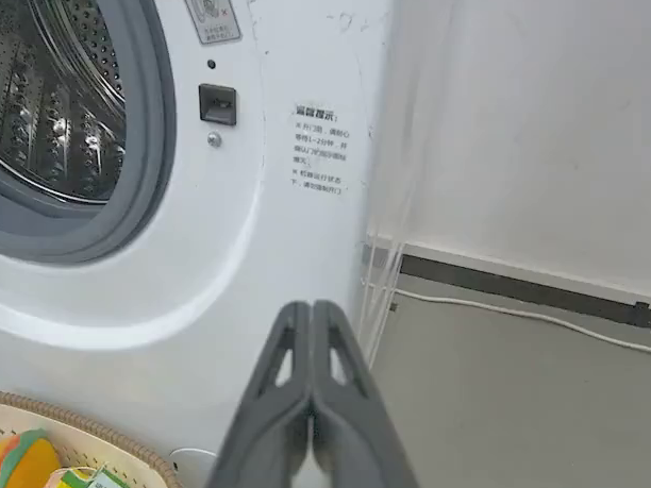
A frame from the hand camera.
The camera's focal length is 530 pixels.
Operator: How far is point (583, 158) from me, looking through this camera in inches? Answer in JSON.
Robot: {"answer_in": 30.5}
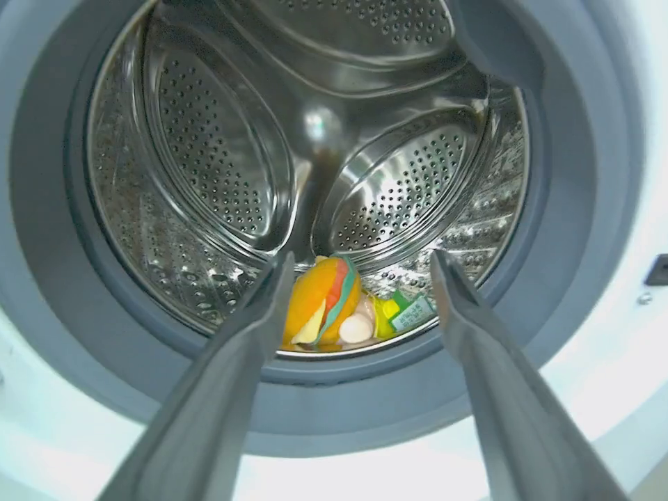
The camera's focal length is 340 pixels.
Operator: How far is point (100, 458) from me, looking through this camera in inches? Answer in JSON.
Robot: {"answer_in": 10.2}
